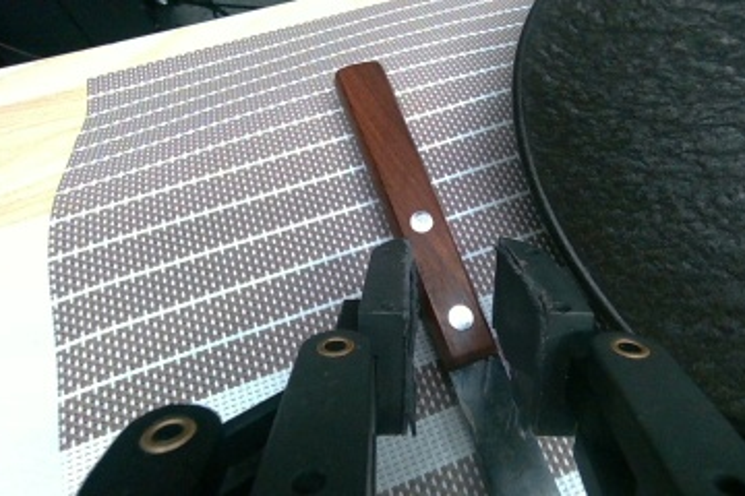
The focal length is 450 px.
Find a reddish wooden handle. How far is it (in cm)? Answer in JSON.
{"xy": [402, 180], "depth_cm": 10.9}
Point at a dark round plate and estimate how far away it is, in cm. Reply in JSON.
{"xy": [686, 98], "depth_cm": 13.3}
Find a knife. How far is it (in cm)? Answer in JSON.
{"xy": [518, 474], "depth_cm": 8.3}
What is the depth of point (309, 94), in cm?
15.2
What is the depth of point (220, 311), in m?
0.12
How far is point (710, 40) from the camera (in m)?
0.14
